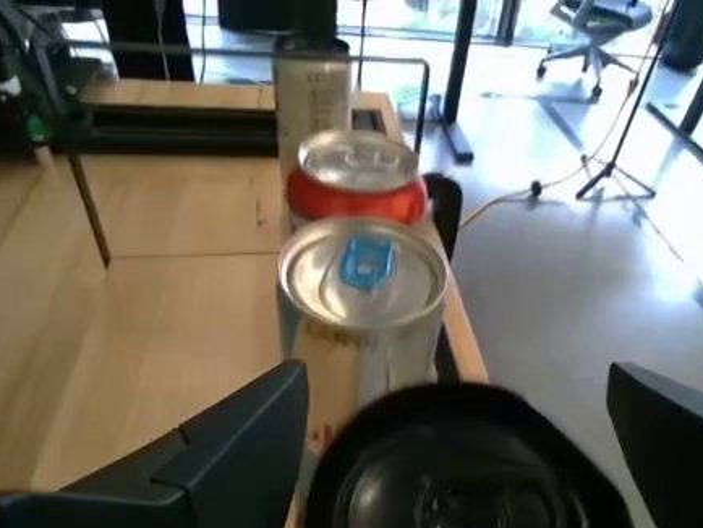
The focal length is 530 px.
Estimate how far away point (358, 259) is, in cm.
16.8
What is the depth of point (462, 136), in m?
2.60
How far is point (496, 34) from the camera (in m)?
3.49
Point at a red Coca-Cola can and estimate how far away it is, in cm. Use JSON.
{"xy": [355, 178], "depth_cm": 22.7}
